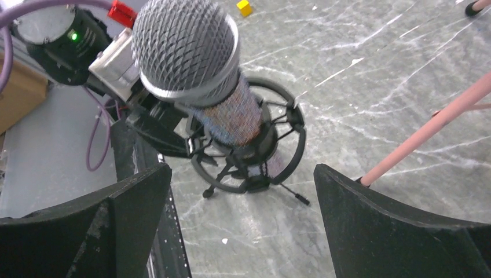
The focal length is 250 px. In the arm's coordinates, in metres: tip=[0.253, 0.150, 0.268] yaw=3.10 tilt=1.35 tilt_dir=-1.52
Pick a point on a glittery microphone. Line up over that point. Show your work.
Glittery microphone: at (184, 40)
Going straight down, the gripper lands at: (310, 225)
Offset right in the image ~ 0.000 m
Offset up in the image ~ 0.038 m
Image right, in the arm's axes = (cos(yaw), sin(yaw)) = (cos(3.10), sin(3.10)) = (-0.999, 0.042)
Image up, in the arm's axes = (-sin(yaw), cos(yaw)) = (-0.042, -0.999)
Move = offset right * image right + offset up * image up = 0.000 * (-0.999, 0.042) + 0.038 * (-0.042, -0.999) = (-0.002, -0.038) m
Goal = tip + move = (0.253, 0.150) + (-0.002, -0.038) = (0.251, 0.112) m
Length of the move = sqrt((-0.002)**2 + (-0.038)**2) = 0.038 m
Lined up to begin with (within 0.02 m)? 0.038 >= 0.02, so no
